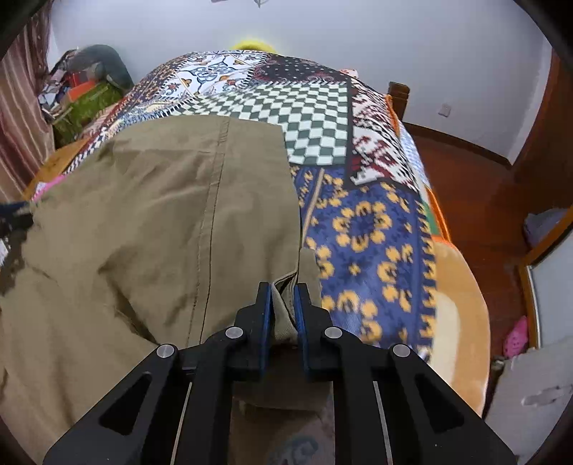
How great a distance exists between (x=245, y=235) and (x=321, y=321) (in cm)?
7.2

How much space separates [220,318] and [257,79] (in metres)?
0.408

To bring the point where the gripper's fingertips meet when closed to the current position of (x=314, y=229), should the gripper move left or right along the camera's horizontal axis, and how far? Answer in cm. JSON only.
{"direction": "right", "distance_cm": 2.3}

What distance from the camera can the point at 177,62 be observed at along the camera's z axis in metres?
0.413

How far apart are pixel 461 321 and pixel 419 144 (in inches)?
57.42

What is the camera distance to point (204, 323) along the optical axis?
0.349 feet

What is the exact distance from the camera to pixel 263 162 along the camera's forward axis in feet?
0.597

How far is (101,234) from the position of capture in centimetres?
12.8

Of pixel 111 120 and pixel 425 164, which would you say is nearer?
pixel 111 120

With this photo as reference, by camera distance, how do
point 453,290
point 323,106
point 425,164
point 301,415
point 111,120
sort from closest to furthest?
1. point 301,415
2. point 453,290
3. point 323,106
4. point 111,120
5. point 425,164

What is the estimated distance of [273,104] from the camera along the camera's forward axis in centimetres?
27.6

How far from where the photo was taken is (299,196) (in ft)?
0.584

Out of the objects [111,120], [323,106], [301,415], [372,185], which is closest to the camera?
[301,415]

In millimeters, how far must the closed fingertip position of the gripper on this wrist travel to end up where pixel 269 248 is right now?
31

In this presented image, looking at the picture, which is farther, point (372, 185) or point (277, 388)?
point (372, 185)

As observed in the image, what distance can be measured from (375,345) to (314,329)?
2.07 inches

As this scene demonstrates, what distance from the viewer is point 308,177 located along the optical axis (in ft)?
0.631

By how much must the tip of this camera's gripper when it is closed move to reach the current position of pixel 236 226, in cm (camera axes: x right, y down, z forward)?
(-2.8, -4.3, 0.6)

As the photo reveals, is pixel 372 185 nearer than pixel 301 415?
No

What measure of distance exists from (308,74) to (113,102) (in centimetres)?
154.6

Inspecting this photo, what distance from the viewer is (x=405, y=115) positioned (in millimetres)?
1113

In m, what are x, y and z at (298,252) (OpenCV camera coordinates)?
(0.012, 0.009, 0.137)

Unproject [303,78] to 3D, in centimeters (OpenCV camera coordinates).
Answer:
(4.0, -27.2, 30.8)

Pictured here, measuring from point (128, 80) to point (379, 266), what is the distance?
1772 millimetres

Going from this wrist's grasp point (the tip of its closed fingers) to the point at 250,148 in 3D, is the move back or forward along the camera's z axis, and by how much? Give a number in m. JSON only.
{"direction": "forward", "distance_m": 0.060}

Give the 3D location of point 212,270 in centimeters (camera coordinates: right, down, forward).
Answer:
(-3.9, 1.9, 12.2)

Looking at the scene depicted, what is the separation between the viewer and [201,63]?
0.400 m
